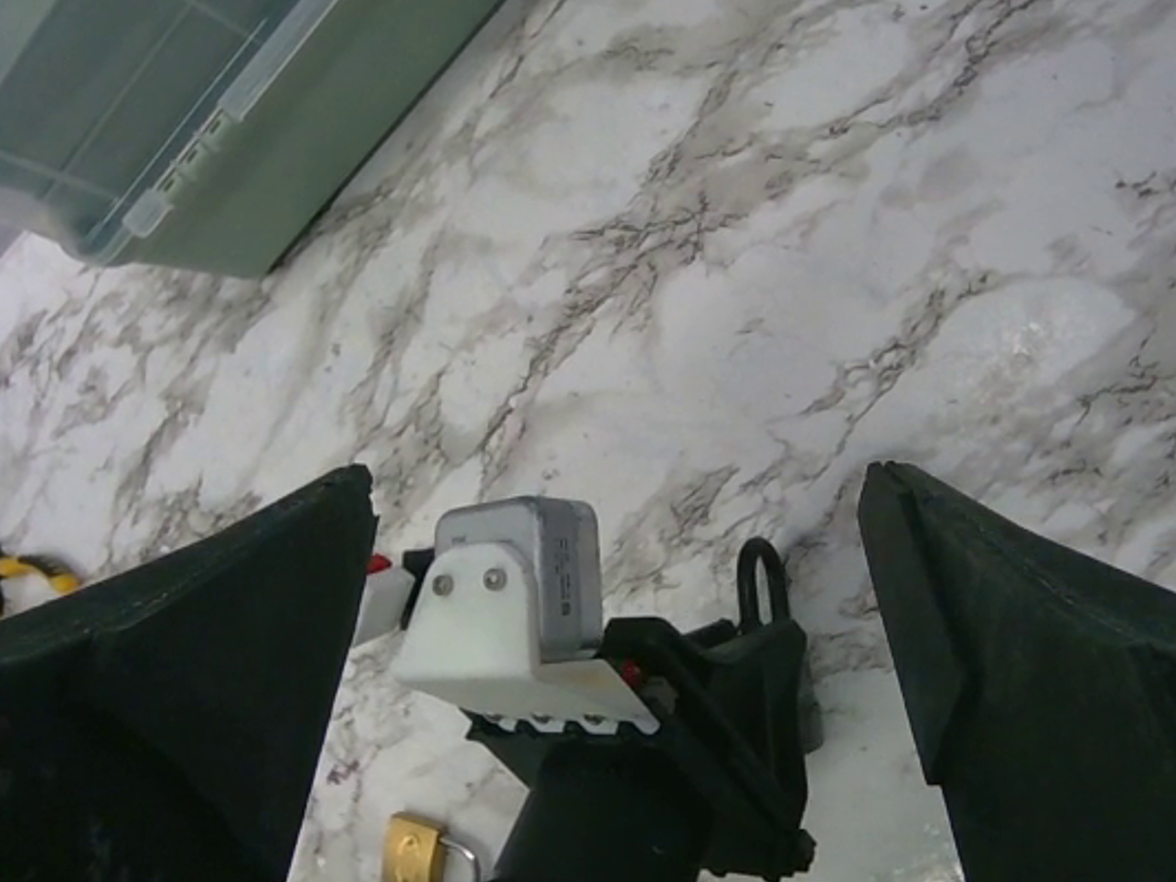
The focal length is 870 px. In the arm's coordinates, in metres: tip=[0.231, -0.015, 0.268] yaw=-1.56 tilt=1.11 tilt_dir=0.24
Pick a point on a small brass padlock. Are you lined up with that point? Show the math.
Small brass padlock: at (415, 843)
Where the gripper would land if lowered straight down: (895, 518)
Error right in the picture ≈ -0.249 m
Error up in the picture ≈ -0.159 m
Picture right, in the arm's axes = (cos(yaw), sin(yaw)) = (cos(-1.56), sin(-1.56)) = (0.011, -1.000)
Picture up, in the arm's axes = (-sin(yaw), cos(yaw)) = (1.000, 0.011)
Move = error right · picture right + error up · picture up = -0.249 · (0.011, -1.000) + (-0.159) · (1.000, 0.011) = (-0.162, 0.247) m
New position = tip + move = (0.231, -0.015) + (-0.162, 0.247) = (0.069, 0.232) m
Length of the move = √((-0.162)² + 0.247²) = 0.295 m
Lined up (within 0.02 m)? 0.295 ≥ 0.02, so no
